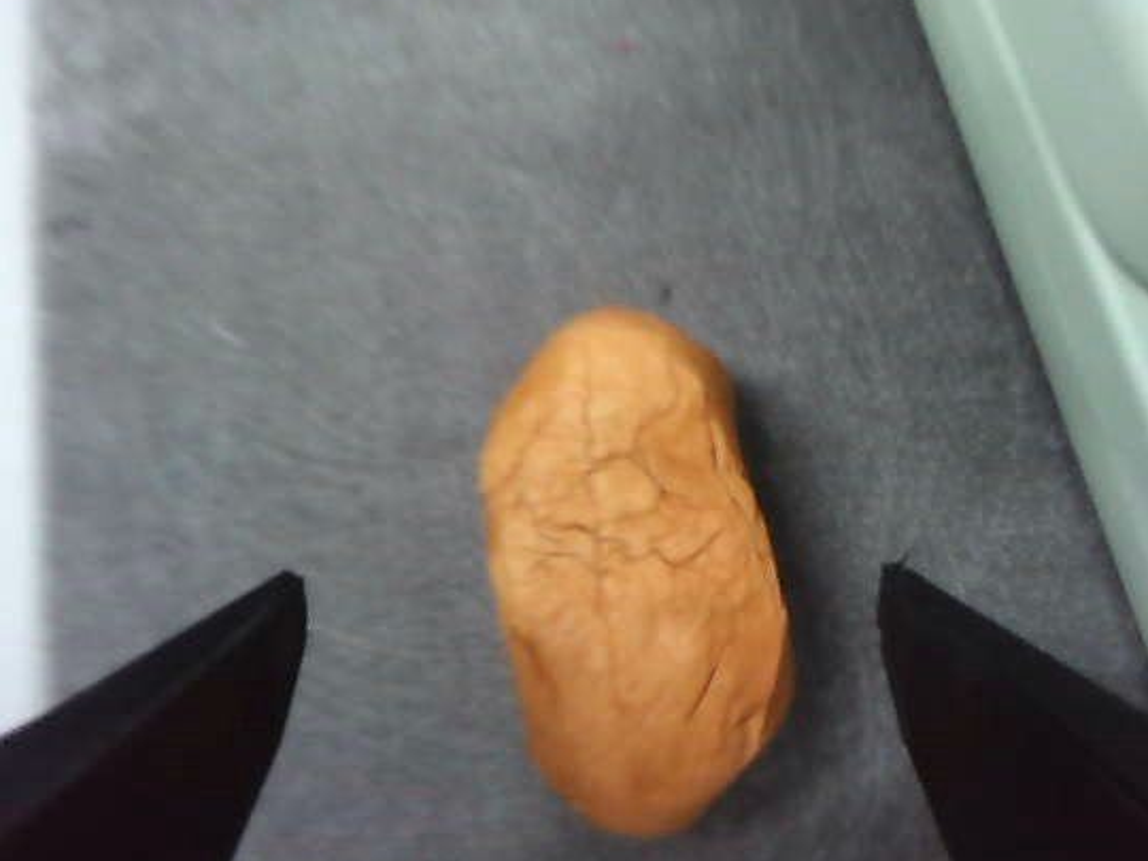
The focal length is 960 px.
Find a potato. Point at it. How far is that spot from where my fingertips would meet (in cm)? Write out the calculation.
Where the fingertips would meet: at (598, 601), depth ≈ 12.3 cm
Potato: at (632, 570), depth ≈ 15.4 cm
Forward = object depth - fingertip depth = 15.4 - 12.3 = 3.1 cm
Right of the fingertips ≈ 0.6 cm
Down from the fingertips ≈ 0.3 cm
Distance = √(forward² + right² + down²) = √(3.1² + 0.6² + 0.3²) = 3.2 cm
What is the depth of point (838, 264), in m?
0.22
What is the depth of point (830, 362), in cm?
21.2
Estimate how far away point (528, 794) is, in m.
0.19
